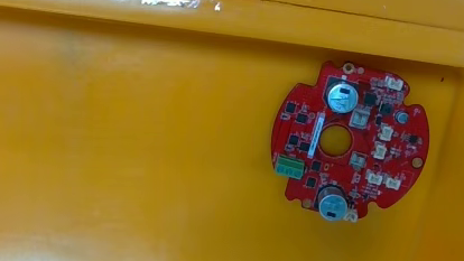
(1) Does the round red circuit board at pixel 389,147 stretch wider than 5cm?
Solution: yes
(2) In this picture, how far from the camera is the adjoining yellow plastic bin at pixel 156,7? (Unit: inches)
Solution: 6.9in
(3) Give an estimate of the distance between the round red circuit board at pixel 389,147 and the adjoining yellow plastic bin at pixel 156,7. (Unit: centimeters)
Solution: 15.5cm
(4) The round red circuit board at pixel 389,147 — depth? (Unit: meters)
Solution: 0.260m
